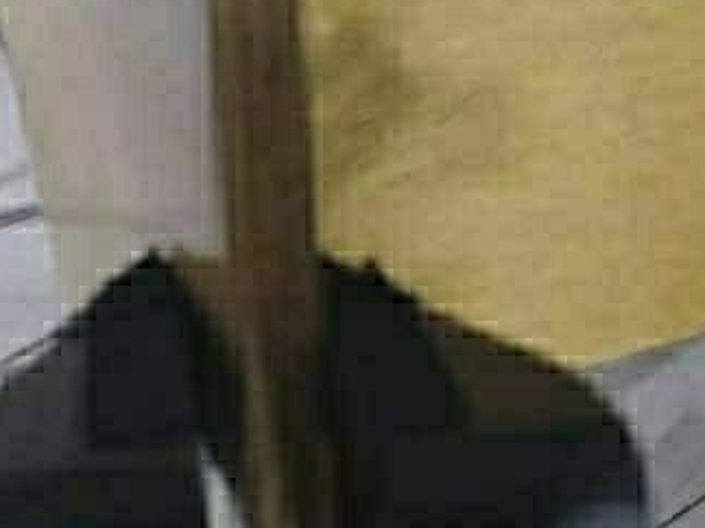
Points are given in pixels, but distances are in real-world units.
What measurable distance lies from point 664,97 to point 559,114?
54 millimetres

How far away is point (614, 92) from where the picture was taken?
0.646 m

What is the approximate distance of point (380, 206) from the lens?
622mm

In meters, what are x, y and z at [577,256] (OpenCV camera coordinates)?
(0.105, -0.004, 0.677)

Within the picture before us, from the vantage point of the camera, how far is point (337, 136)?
0.600 m

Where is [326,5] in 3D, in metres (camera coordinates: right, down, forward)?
(-0.011, -0.104, 0.577)

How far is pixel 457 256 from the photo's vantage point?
2.125ft

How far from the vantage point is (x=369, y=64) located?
0.592 meters

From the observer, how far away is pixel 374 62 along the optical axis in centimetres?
59.2

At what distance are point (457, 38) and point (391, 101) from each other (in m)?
0.038

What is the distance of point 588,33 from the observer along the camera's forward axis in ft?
2.058

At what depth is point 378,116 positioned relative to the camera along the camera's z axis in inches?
23.75

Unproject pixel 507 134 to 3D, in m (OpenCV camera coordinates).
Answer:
(0.068, -0.057, 0.631)

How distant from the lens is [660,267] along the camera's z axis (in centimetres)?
70.3
